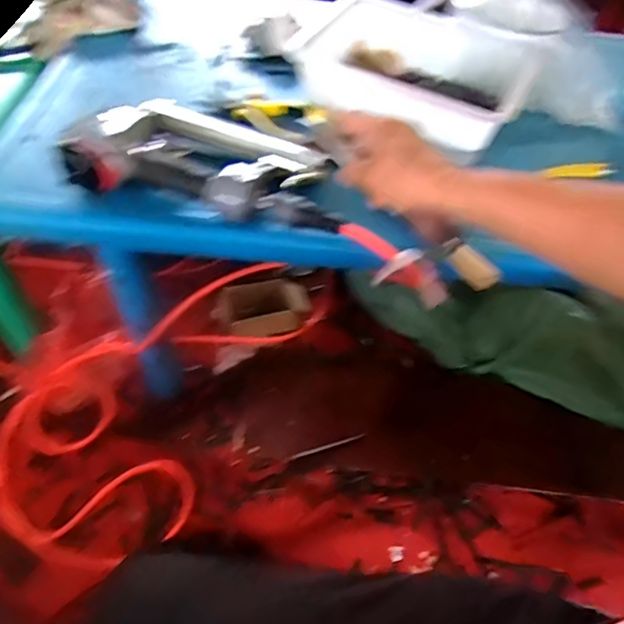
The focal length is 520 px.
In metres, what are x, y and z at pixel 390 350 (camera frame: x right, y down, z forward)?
(0.158, 0.077, 1.045)

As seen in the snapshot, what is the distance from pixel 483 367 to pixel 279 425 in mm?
413

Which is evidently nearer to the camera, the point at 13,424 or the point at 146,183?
the point at 146,183

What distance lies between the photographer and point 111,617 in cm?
35.3

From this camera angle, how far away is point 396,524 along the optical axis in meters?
0.824

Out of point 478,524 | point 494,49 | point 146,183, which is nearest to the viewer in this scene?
point 146,183

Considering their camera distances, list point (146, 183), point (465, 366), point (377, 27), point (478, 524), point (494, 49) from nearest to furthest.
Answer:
point (146, 183) < point (494, 49) < point (377, 27) < point (478, 524) < point (465, 366)

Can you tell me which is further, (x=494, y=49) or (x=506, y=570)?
(x=506, y=570)

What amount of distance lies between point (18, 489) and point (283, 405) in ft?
1.428

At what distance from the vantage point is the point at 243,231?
514 millimetres

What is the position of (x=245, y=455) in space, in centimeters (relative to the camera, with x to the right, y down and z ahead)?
(-11.3, 24.4, 87.5)

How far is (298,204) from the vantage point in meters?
0.496

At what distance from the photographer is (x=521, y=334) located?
36.97 inches

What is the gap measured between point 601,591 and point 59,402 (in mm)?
907

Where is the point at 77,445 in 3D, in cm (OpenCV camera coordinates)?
(-38.0, 21.5, 83.3)

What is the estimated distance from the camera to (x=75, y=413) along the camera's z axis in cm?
85.3

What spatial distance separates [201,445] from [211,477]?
0.062 m

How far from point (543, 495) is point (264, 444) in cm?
47.6

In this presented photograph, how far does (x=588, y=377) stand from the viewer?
0.927 metres

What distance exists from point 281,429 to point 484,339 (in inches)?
16.36

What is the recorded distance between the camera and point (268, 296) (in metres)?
1.017

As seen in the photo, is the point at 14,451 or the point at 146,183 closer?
the point at 146,183

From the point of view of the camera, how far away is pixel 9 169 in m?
0.562
